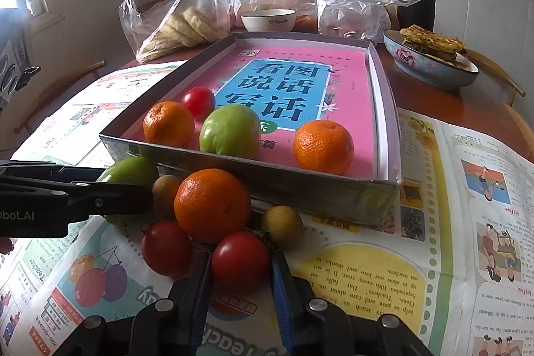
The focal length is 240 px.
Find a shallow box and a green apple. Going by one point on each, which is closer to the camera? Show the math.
Shallow box: at (383, 109), depth ~ 17.4 cm
Green apple: at (230, 131), depth ~ 14.1 cm
Compare the depths: 14.1 < 17.4
Closer: green apple
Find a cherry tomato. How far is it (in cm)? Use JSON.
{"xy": [199, 102], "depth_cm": 20.1}
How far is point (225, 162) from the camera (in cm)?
13.6
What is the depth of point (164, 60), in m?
0.423
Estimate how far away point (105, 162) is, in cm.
21.9
